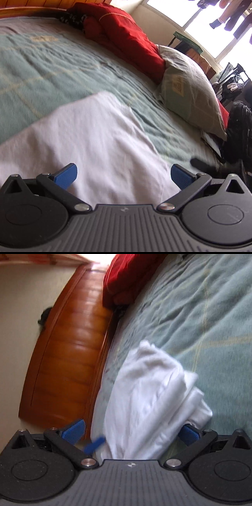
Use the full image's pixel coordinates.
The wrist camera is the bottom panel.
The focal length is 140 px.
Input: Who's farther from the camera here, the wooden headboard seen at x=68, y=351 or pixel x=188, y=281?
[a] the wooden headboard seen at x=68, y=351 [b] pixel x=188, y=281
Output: a
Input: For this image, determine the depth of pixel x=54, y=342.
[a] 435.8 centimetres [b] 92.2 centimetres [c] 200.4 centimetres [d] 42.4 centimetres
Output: b
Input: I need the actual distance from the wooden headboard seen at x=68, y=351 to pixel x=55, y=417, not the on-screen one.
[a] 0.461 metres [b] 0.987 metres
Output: a
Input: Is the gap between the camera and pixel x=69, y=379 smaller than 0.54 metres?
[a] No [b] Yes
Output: a
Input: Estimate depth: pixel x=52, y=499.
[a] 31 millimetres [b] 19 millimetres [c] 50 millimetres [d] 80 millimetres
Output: a
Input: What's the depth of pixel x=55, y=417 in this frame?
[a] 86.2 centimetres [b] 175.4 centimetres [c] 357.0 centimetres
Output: a
